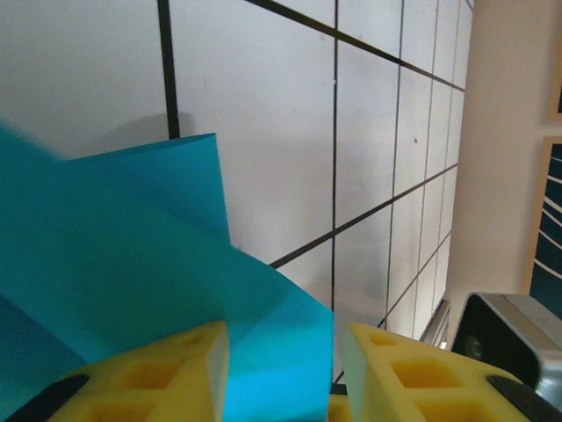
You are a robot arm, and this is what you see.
does the teal paper located at 111,272 fall within 2.8 centimeters of gripper tips
(a) Yes
(b) No
Answer: (b) No
